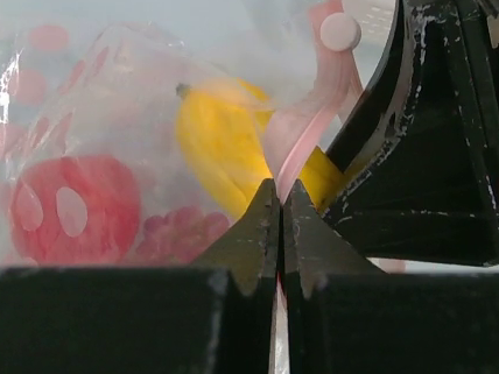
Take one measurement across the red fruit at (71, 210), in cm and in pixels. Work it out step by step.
Physical size ≈ 7.9 cm
Opposite edges: (11, 212), (140, 208)
Size in pixels = √((140 − 11)² + (212 − 208)²) = 129 px
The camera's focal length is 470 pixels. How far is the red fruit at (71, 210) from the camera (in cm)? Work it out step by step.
Depth = focal length × physical size / size in pixels = 470 × 7.9 / 129 = 28.8 cm
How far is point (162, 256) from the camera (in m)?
0.298
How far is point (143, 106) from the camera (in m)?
0.351
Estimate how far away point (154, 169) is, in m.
0.328
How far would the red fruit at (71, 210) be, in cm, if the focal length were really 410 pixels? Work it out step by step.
Depth = focal length × physical size / size in pixels = 410 × 7.9 / 129 = 25.1 cm
